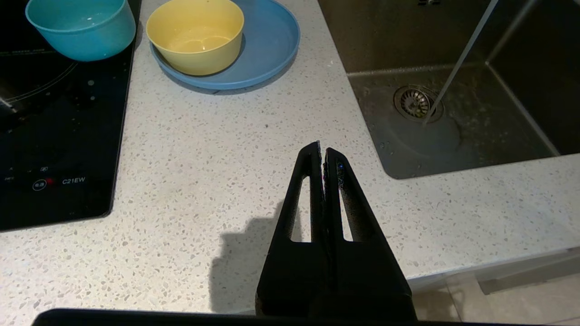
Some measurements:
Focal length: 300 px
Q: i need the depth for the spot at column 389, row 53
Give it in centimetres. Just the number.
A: 66.5
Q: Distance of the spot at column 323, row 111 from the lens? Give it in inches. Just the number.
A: 14.1
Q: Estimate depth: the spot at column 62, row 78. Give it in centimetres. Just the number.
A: 36.3
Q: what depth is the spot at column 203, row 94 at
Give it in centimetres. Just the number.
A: 36.1
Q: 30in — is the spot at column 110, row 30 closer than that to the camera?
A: Yes
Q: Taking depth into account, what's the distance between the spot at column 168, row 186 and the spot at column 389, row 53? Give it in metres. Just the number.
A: 0.580
